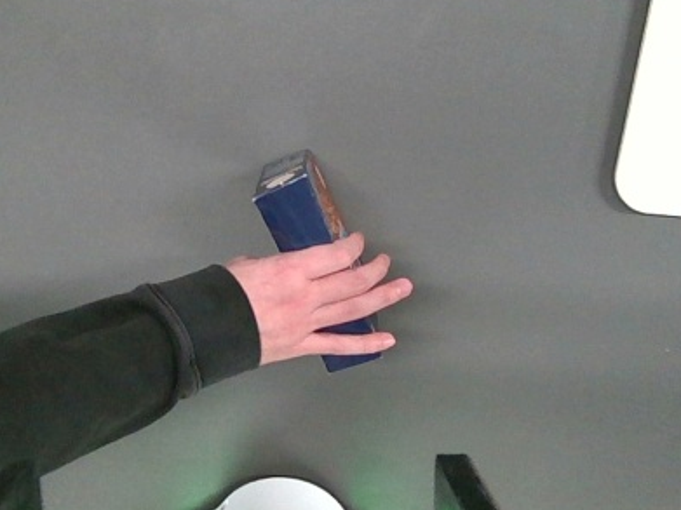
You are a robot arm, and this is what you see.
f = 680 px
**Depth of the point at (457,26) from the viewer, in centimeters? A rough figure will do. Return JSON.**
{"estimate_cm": 50}

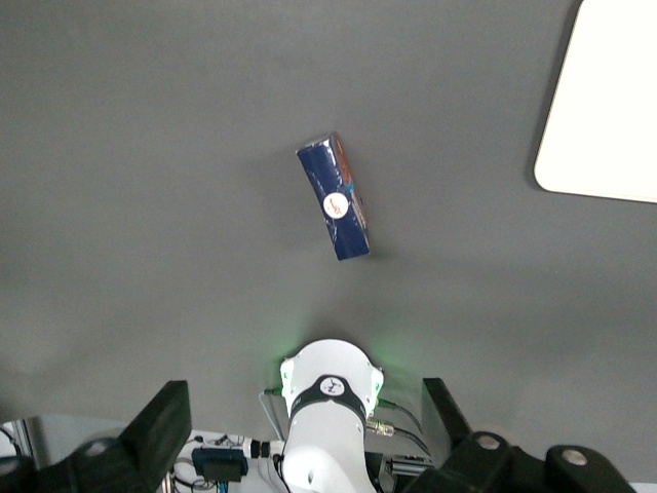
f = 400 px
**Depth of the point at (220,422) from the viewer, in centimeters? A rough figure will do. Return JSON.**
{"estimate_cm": 77}

